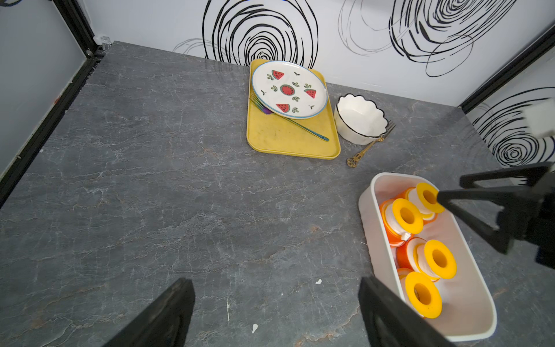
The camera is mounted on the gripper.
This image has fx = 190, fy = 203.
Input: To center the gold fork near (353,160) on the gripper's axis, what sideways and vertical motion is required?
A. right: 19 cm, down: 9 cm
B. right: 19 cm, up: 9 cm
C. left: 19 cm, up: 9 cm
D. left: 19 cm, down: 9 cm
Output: A
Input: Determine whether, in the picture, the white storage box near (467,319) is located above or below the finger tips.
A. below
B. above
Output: A
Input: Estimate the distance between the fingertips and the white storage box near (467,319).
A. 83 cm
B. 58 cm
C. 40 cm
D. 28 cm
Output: C
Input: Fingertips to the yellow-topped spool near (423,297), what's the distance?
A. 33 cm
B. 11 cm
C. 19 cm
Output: A
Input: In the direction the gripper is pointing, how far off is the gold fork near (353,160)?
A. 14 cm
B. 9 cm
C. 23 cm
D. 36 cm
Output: D
